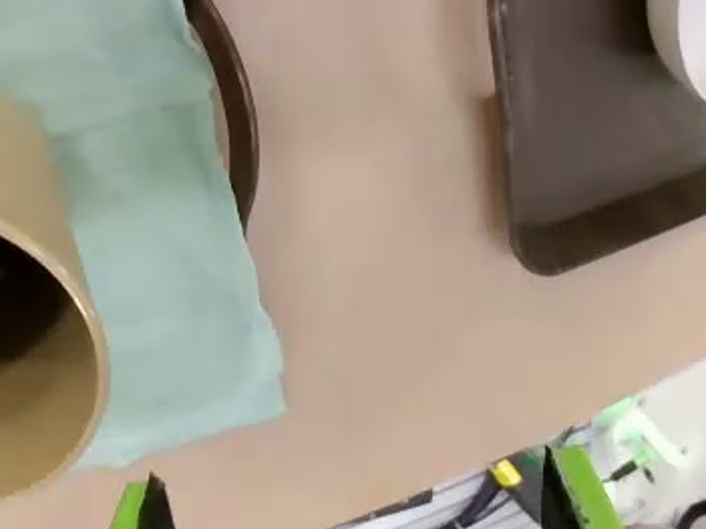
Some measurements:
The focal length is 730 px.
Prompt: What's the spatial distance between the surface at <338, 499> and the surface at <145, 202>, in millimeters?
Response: 275

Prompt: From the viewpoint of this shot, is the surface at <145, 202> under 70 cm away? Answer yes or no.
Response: Yes.

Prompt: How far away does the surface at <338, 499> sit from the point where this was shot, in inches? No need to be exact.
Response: 19

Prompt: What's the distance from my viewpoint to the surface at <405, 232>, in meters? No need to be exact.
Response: 0.41

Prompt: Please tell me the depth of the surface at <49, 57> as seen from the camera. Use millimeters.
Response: 266

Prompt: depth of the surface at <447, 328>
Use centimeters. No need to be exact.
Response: 46

